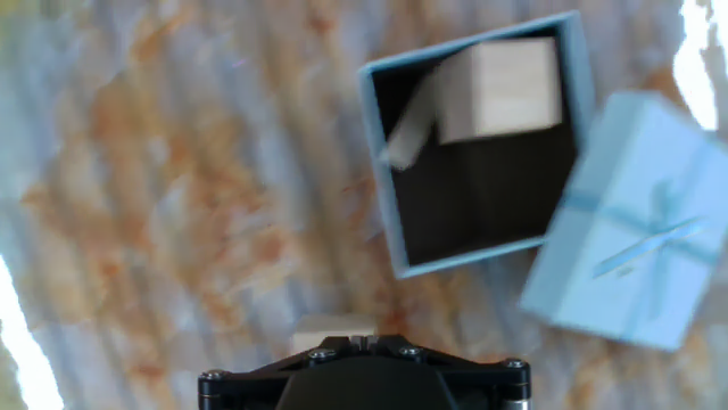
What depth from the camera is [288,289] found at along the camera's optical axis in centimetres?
43.4

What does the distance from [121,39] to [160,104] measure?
0.200 ft

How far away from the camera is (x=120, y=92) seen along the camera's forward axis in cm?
42.4

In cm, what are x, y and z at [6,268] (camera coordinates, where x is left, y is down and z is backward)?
(30.6, 4.7, -43.3)

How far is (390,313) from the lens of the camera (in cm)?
43.5

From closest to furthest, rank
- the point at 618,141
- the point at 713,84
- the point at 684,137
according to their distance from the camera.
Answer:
the point at 618,141 < the point at 684,137 < the point at 713,84

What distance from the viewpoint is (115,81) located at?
0.423 meters

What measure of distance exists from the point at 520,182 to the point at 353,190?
138 millimetres

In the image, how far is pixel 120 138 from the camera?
16.78 inches

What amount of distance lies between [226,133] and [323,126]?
3.15 inches

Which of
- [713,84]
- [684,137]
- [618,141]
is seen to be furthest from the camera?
[713,84]

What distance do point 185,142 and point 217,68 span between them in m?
0.066

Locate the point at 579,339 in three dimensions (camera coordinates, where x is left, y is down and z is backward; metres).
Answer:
(-0.178, 0.107, -0.435)

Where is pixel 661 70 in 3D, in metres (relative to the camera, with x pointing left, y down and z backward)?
(-0.238, -0.116, -0.419)

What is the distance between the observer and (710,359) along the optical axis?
1.431ft

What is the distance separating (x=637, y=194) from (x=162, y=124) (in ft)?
1.193

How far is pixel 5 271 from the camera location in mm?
434

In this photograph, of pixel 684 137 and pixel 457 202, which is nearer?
pixel 684 137

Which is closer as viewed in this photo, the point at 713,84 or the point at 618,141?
the point at 618,141

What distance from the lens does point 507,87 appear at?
1.174 ft

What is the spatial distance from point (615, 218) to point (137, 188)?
0.367m

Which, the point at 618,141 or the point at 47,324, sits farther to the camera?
the point at 47,324

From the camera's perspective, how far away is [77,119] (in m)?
0.425
